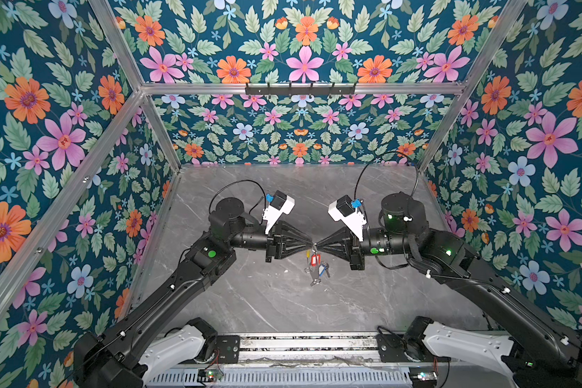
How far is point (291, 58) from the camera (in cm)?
87.9
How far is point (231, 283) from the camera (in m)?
0.881
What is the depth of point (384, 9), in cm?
76.6
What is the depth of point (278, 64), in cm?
89.9
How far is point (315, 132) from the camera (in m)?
1.127
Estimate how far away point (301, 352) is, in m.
0.762
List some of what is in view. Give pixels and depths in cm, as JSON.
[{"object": "black hook rail", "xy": [289, 91], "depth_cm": 93.5}, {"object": "aluminium base rail", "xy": [344, 350], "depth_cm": 76.3}]
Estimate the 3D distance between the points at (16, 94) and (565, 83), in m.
1.257
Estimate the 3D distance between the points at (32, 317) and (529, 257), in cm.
127.5
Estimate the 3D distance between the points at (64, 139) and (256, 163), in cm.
73.1
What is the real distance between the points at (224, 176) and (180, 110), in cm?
33.3
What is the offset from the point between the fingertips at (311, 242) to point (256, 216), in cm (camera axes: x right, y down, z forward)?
-12.4, -6.2, -2.0
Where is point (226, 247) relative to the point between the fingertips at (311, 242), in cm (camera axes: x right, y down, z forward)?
-18.3, 0.0, -4.5
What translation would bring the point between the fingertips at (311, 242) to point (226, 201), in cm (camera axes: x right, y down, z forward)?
-18.2, -9.7, -5.3
